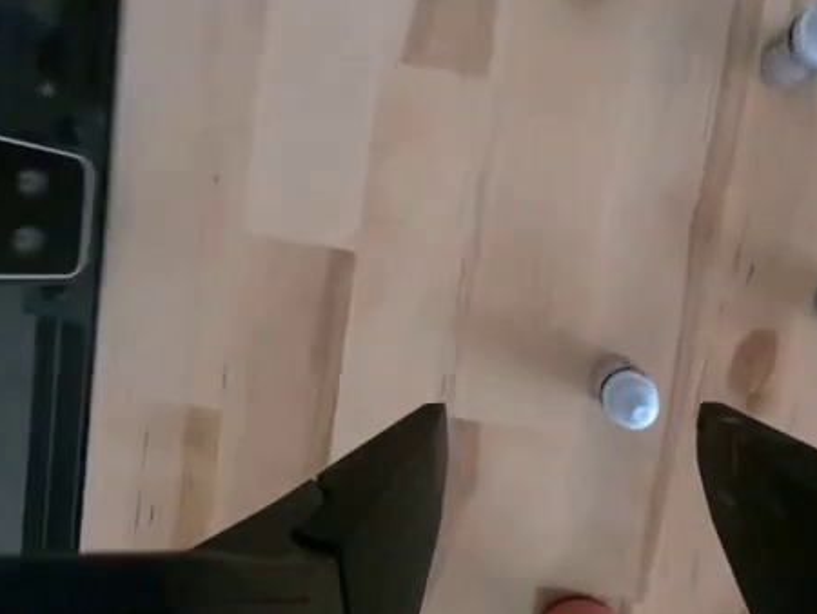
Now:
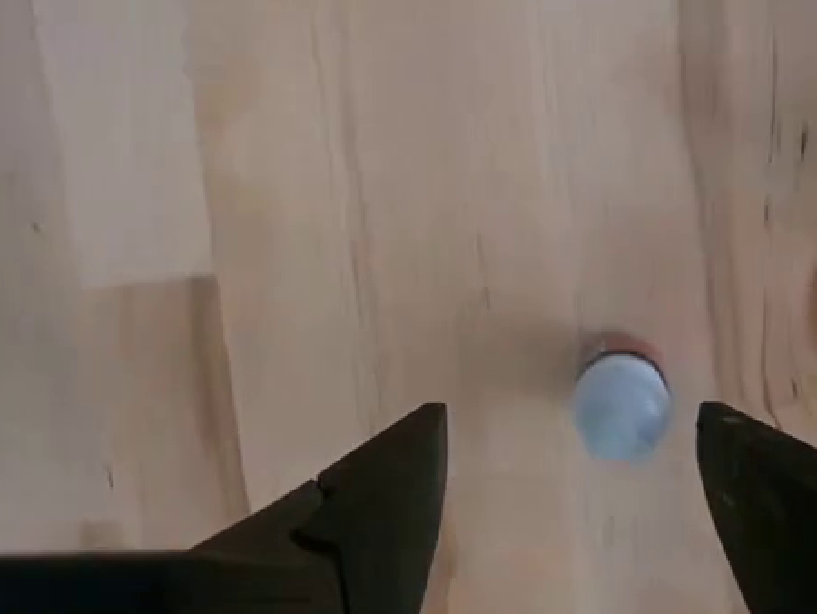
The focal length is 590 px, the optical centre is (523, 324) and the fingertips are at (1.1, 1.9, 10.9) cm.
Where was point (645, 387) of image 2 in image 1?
[650, 394]
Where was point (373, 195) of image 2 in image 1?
[487, 230]
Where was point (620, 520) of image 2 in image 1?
[594, 471]
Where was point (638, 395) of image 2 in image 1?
[647, 397]
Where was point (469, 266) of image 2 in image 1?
[539, 294]
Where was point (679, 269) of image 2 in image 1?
[666, 327]
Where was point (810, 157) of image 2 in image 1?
[752, 282]
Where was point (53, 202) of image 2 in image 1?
[234, 163]
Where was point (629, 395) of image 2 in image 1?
[643, 397]
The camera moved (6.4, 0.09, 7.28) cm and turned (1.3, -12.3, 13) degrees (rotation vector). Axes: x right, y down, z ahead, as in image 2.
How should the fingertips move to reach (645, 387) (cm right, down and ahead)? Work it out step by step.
Same point in image 1: (650, 394)
Lens distortion: small
With the camera's turn undone = (650, 394) rotated by (-1.3, 12.3, -13) degrees = (806, 366)
Disparity in x = 806 - 645 = 161 px
Pixels from centre = 806 - 523 = 283 px
Depth = (focal length × move right - pixels from centre × move ahead) / disparity = (590 × 6.4 - 283 × 7.28) / 161 = (3776 - 2060.24) / 161 = 1715.76 / 161 = 10.7 cm
Right of the camera = (x - centre x) × depth / focal length = (645 - 523) × 10.7 / 590 = 2.2 cm
Down from the camera = (y - centre y) × depth / focal length = (387 - 324) × 10.7 / 590 = 1.1 cm
Offset = (right, down, depth) - fingertips = (2.2, 1.1, 10.7) - (1.1, 1.9, 10.9) = (1.1, -0.8, -0.2) cm
Would closing now pinch that exact spot? yes
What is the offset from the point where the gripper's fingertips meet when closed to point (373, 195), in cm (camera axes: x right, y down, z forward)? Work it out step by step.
Same point in image 1: (487, 230)
Lens distortion: small
With the camera's turn undone = (487, 230) rotated by (-1.3, 12.3, -13) degrees = (594, 239)
Disparity in x = 594 - 373 = 221 px
Pixels from centre = 594 - 523 = 71 px
Depth = (focal length × move right - pixels from centre × move ahead) / disparity = (590 × 6.4 - 71 × 7.28) / 221 = (3776 - 516.88) / 221 = 3259.12 / 221 = 14.7 cm
Right of the camera = (x - centre x) × depth / focal length = (373 - 523) × 14.7 / 590 = -3.7 cm
Down from the camera = (y - centre y) × depth / focal length = (195 - 324) × 14.7 / 590 = -3.2 cm
Offset = (right, down, depth) - fingertips = (-3.7, -3.2, 14.7) - (1.1, 1.9, 10.9) = (-4.8, -5.1, 3.8) cm
Would closing now pinch that exact spot? no
